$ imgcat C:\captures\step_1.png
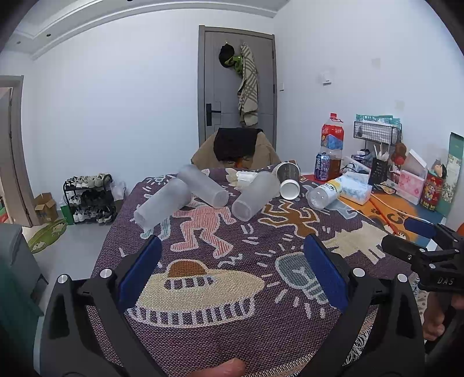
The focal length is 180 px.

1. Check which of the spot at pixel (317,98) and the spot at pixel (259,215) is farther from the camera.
The spot at pixel (317,98).
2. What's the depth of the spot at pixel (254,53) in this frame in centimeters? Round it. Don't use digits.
One hundred fifty-nine centimetres.
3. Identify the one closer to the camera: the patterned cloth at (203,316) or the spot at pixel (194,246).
The patterned cloth at (203,316).
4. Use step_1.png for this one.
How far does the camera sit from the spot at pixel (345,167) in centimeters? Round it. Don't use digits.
Eighty centimetres.
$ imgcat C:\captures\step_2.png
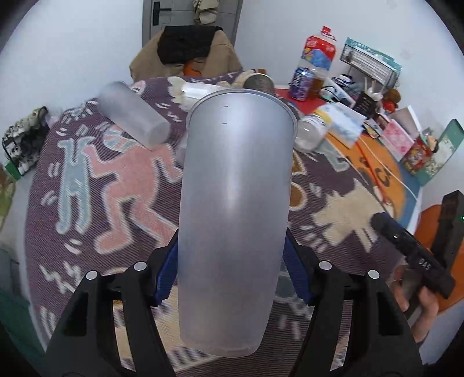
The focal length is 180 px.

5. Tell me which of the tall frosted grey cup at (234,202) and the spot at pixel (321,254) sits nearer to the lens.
The tall frosted grey cup at (234,202).
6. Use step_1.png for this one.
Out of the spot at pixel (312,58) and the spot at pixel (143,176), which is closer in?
The spot at pixel (312,58).
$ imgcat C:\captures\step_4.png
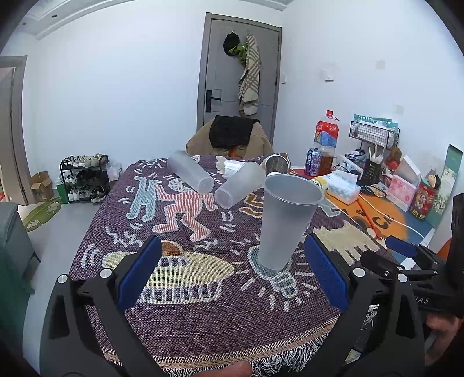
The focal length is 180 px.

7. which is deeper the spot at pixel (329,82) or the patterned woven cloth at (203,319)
The spot at pixel (329,82).
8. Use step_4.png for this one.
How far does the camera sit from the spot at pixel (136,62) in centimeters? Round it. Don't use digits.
One hundred twenty-nine centimetres.
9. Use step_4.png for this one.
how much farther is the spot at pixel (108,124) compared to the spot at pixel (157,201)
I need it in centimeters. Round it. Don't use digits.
One hundred three centimetres.
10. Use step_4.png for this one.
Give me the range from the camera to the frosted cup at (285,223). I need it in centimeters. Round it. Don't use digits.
Twenty-two centimetres.
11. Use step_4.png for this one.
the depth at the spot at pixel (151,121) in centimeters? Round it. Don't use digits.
One hundred sixty-two centimetres.
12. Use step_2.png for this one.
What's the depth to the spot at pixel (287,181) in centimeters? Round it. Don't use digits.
Ten centimetres.
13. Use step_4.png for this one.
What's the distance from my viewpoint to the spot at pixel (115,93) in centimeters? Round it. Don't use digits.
One hundred thirty-seven centimetres.
